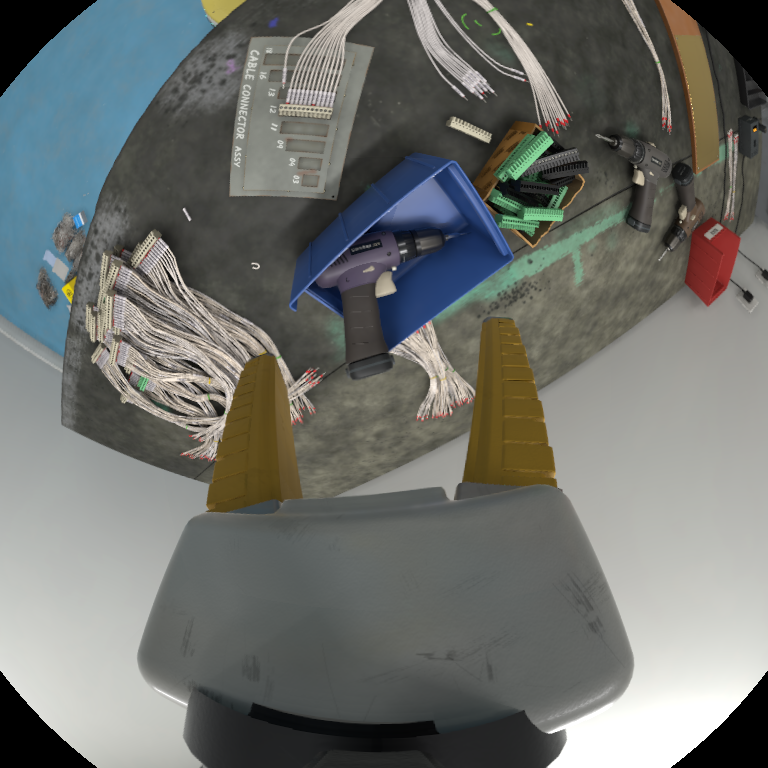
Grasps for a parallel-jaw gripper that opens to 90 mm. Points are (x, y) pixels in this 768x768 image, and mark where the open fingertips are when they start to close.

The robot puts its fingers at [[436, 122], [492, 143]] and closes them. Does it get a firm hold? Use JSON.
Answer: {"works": false, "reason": "blocked"}

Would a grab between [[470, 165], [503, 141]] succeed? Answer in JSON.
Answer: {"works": false, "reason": "misses"}

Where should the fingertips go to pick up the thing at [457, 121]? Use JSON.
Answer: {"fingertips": [[451, 143], [484, 116]]}

